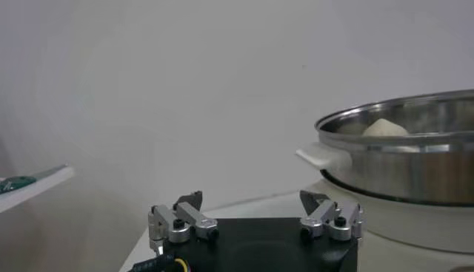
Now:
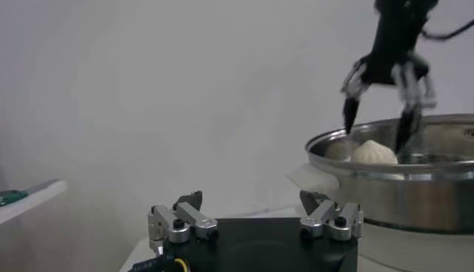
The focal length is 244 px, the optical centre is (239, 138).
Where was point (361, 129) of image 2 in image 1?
[372, 109]
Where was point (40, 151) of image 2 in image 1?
[46, 138]
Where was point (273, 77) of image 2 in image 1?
[279, 58]
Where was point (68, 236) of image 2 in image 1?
[77, 222]
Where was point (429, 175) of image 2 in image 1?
[447, 146]
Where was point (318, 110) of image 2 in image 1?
[326, 92]
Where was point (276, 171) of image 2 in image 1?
[283, 155]
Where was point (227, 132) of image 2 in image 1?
[233, 116]
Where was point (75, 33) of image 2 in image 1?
[76, 16]
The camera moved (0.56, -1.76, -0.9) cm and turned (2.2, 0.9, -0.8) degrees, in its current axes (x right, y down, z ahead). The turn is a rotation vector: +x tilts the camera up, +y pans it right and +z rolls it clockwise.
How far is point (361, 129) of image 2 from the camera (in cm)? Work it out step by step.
In image 1: (372, 109)
Lens distortion: small
Corrected for the turn = (372, 109) rotated by (-2.2, -0.9, 0.8) degrees = (367, 120)
Parallax in y = 120 - 129 = -9 px, too small to triangulate
Depth: about 47.4 cm
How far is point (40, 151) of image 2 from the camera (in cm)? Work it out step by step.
In image 1: (46, 138)
Lens distortion: small
Corrected for the turn = (46, 138) rotated by (-2.2, -0.9, 0.8) degrees = (40, 145)
Parallax in y = 145 - 151 = -6 px, too small to triangulate
Depth: about 62.5 cm
